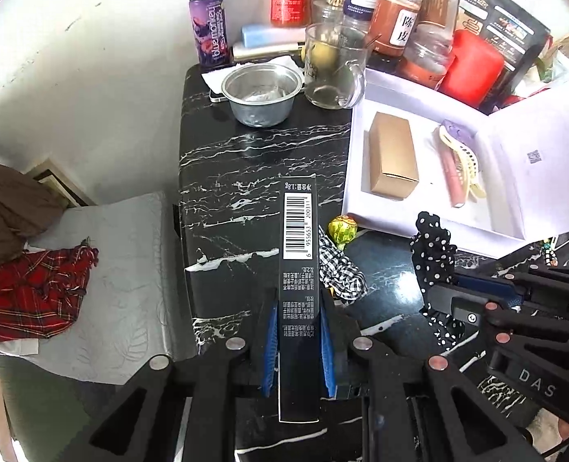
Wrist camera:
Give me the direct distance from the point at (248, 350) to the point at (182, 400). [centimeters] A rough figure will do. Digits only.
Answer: 3
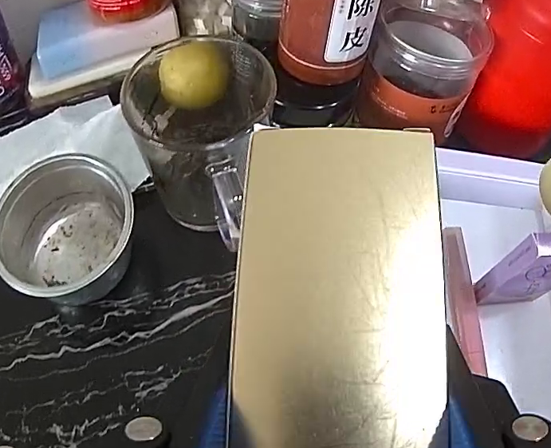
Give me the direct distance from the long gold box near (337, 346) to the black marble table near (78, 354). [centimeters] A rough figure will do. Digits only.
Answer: 25
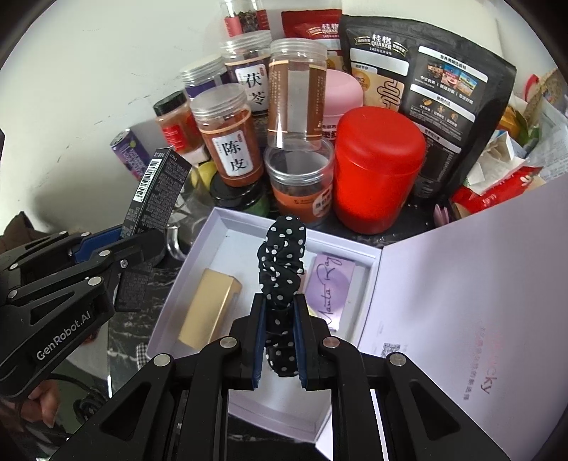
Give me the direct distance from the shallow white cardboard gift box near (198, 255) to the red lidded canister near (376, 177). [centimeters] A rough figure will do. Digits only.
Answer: 24
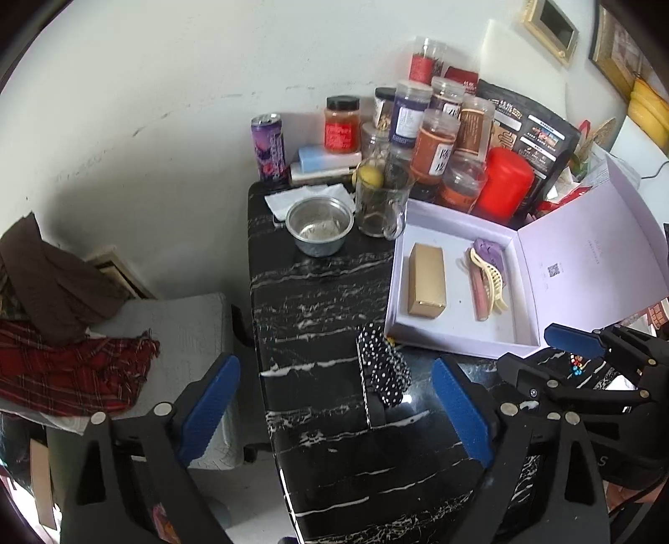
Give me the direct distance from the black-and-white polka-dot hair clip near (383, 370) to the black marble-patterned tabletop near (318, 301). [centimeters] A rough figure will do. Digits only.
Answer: 14
